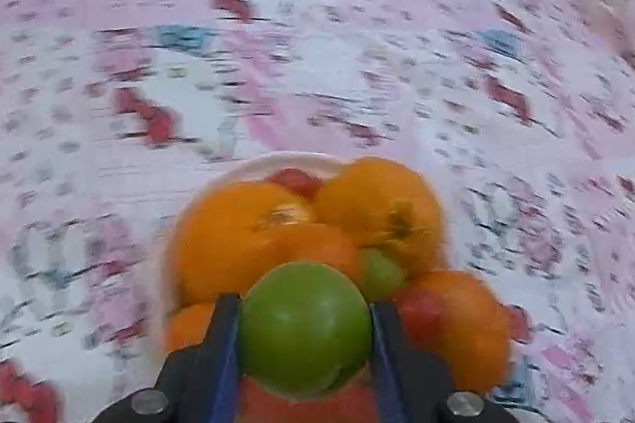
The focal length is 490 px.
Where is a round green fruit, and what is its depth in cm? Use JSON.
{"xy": [303, 317], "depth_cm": 10.7}
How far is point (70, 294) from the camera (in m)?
0.259
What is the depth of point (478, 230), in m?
0.373
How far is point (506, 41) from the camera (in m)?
0.494
